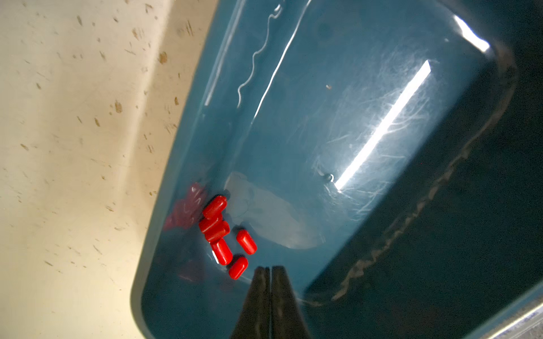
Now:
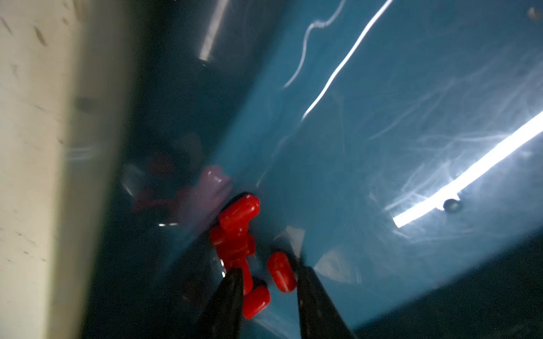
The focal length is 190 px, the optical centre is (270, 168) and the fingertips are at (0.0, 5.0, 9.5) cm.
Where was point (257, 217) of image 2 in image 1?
[226, 208]
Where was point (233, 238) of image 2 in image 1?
[214, 225]
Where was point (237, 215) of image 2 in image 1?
[213, 209]
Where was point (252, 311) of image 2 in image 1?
[236, 273]
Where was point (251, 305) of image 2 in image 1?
[235, 269]
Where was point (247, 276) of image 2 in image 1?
[226, 249]
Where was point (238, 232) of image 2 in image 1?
[216, 220]
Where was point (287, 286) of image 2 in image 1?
[251, 249]
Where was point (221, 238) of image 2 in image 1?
[206, 226]
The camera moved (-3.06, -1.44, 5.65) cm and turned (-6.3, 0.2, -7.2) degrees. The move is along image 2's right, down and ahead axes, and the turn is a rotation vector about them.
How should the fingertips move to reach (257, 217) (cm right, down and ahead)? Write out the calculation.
Same point in image 1: (226, 208)
Lens distortion: small
With the camera's turn undone = (226, 208) rotated by (6.3, -0.2, 7.2) degrees = (223, 181)
Shift in y = 181 − 217 = -36 px
Pixels from centre = 181 − 168 = 13 px
Depth = (focal length × move down − pixels from centre × move ahead) ÷ shift = (190 × (-1.44) − 13 × 5.65) ÷ (-36) = (-273.6 − 73.45) ÷ (-36) = -347.05 ÷ (-36) = 9.6 cm
Right of the camera ≈ -0.6 cm
Down from the camera ≈ 2.3 cm
Offset = (right, down, depth) − fingertips = (-0.6, 2.3, 9.6) − (0.0, 5.0, 9.5) = (-0.6, -2.7, 0.1) cm
Would closing now pinch that exact spot? no
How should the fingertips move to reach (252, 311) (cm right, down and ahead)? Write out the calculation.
Same point in image 1: (236, 273)
Lens distortion: small
With the camera's turn undone = (236, 273) rotated by (6.3, -0.2, 7.2) degrees = (226, 243)
Shift in y = 243 − 311 = -68 px
Pixels from centre = 243 − 168 = 75 px
Depth = (focal length × move down − pixels from centre × move ahead) ÷ shift = (190 × (-1.44) − 75 × 5.65) ÷ (-68) = (-273.6 − 423.75) ÷ (-68) = -697.35 ÷ (-68) = 10.3 cm
Right of the camera ≈ -1.0 cm
Down from the camera ≈ 7.3 cm
Offset = (right, down, depth) − fingertips = (-1.0, 7.3, 10.3) − (0.0, 5.0, 9.5) = (-1.0, 2.3, 0.8) cm
Would closing now pinch that exact spot? no
